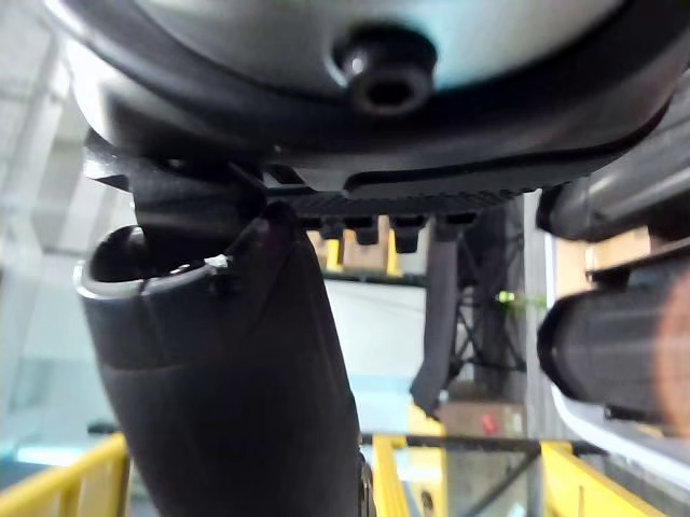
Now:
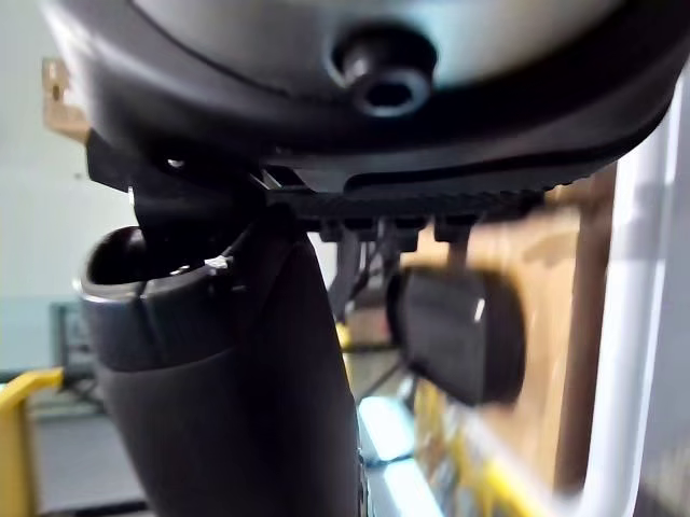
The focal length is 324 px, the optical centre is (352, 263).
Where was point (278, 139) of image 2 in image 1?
on the gripper
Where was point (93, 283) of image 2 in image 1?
on the gripper
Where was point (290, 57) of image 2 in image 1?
on the gripper
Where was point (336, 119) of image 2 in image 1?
on the gripper
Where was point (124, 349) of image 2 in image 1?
on the gripper
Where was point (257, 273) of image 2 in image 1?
on the gripper
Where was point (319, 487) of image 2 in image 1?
on the gripper
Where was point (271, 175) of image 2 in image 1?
on the gripper
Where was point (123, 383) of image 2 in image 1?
on the gripper
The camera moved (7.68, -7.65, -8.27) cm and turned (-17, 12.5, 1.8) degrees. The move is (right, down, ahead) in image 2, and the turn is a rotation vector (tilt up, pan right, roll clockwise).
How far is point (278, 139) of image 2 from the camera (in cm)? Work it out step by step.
In image 1: it moves with the camera, so can't triangulate
Estimated depth ~ 5.4 cm
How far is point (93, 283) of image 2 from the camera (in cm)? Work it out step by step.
In image 1: it moves with the camera, so can't triangulate
Estimated depth ~ 6.3 cm
